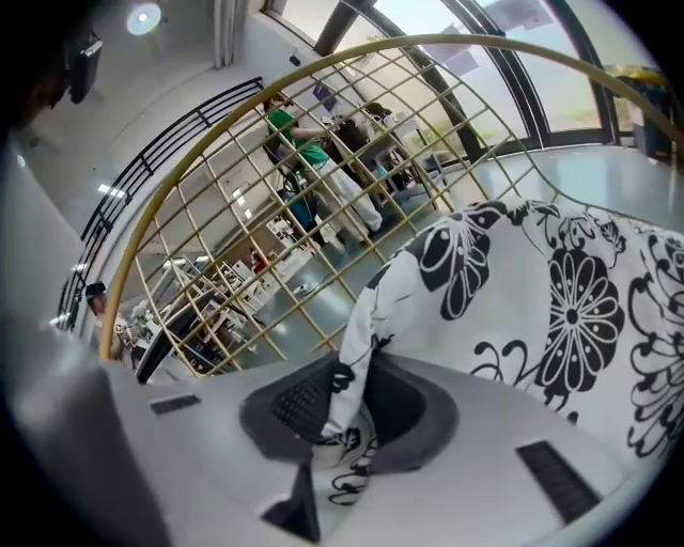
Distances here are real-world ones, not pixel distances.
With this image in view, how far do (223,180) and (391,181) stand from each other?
11.681 ft

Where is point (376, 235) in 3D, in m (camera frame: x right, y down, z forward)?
(0.293, -0.384, 1.602)

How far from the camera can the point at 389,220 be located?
1.64m

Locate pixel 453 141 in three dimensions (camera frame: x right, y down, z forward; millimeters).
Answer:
(1250, -1561, 1376)

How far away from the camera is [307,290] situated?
68.16 inches

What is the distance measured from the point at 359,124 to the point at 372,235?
55.91 inches

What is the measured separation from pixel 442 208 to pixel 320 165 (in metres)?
1.06

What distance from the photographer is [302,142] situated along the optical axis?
3.630ft

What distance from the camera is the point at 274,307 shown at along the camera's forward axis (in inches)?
86.84

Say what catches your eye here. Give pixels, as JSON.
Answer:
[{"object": "cushion", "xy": [577, 311]}]

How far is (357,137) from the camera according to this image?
5.405ft

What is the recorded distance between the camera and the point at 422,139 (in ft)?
3.41

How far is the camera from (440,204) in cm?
118.8

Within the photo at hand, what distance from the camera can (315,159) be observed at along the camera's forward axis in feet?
3.79

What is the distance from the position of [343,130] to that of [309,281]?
197.8 centimetres
